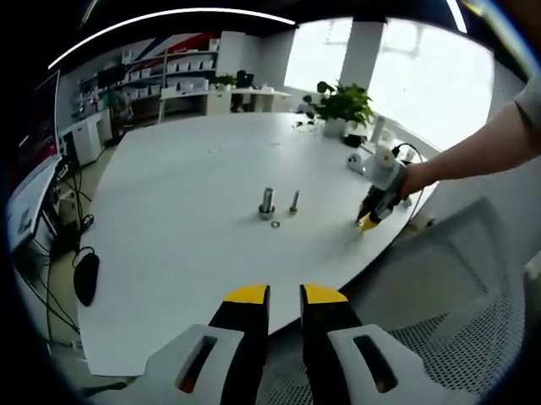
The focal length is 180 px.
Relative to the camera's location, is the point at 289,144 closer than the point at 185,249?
No

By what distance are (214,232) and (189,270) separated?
0.308 feet

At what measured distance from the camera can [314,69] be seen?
9.655 ft

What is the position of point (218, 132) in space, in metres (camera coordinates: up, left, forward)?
(0.352, 0.301, 0.758)

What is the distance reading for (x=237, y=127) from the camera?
83.4cm

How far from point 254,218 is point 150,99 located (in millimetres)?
5441

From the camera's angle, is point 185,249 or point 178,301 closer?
point 178,301

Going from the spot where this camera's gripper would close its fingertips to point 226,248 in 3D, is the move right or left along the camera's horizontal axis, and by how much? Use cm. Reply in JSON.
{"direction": "left", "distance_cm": 9.9}

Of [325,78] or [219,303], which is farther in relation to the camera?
[325,78]

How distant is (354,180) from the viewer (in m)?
0.593

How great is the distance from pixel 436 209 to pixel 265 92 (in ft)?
10.863

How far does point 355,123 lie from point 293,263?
99.6cm

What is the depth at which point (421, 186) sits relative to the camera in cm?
28.1

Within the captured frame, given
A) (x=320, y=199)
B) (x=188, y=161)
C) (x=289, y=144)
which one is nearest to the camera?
(x=320, y=199)

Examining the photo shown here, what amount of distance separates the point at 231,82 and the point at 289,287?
3512mm

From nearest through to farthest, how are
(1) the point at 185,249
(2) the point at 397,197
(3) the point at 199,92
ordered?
(1) the point at 185,249, (2) the point at 397,197, (3) the point at 199,92

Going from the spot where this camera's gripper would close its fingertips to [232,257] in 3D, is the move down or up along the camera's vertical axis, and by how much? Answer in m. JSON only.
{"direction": "down", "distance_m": 0.039}

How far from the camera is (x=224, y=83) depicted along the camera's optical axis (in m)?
2.631

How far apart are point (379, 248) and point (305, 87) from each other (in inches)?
159.99

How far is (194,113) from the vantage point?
3.769 metres

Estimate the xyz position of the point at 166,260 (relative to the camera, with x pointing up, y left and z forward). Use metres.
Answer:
(-0.096, 0.207, 0.261)

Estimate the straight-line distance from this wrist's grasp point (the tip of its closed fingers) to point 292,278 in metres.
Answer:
0.178

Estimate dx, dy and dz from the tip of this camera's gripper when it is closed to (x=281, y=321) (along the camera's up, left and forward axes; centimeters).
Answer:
(-12.0, -0.2, 10.2)

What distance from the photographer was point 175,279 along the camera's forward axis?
0.240m

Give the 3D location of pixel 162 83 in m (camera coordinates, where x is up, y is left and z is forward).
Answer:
(3.356, 3.267, 3.202)

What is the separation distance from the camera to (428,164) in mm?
263

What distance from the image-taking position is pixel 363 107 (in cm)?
85.5
